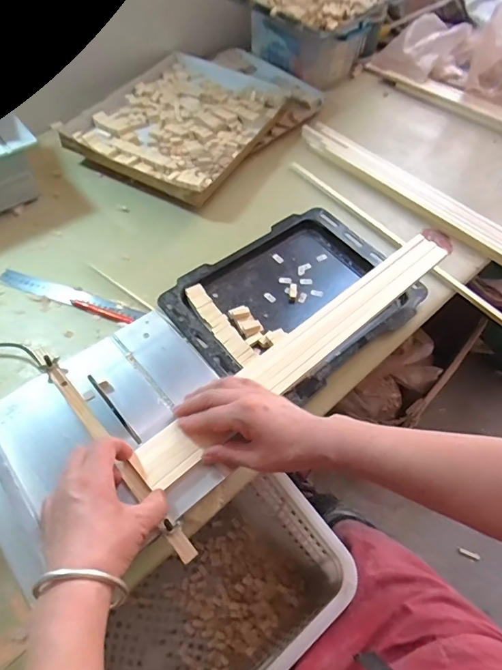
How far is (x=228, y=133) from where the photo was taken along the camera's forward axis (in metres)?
0.880

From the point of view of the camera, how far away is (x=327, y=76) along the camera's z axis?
1.014 m

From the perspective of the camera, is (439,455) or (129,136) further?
(129,136)

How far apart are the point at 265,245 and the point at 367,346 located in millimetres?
252

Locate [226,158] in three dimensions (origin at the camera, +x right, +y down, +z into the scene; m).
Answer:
(-0.047, -0.331, 0.822)

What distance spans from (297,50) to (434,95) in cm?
33.4

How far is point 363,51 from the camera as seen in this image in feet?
3.589

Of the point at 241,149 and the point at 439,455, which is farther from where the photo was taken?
the point at 241,149

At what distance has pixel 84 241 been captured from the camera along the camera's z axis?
755 millimetres

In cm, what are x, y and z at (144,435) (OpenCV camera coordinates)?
(-11.6, 10.9, 47.5)

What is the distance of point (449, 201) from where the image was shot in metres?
0.830

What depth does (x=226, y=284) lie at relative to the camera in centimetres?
71.6

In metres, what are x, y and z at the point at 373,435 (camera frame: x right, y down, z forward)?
(0.110, 0.090, 0.393)

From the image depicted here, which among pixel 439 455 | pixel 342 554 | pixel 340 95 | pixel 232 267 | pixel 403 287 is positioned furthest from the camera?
pixel 340 95

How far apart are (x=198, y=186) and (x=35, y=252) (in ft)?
0.984

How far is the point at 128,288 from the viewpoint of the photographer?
70.1 cm

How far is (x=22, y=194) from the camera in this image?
0.762 m

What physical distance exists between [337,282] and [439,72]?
734mm

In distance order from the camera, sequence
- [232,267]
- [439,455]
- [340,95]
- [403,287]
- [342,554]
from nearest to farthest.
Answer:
[439,455] → [342,554] → [403,287] → [232,267] → [340,95]

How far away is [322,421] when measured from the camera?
422 millimetres

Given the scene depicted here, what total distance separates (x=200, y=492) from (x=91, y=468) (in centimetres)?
12.0

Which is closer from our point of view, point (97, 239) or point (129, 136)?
point (97, 239)

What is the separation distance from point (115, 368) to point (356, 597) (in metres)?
0.424
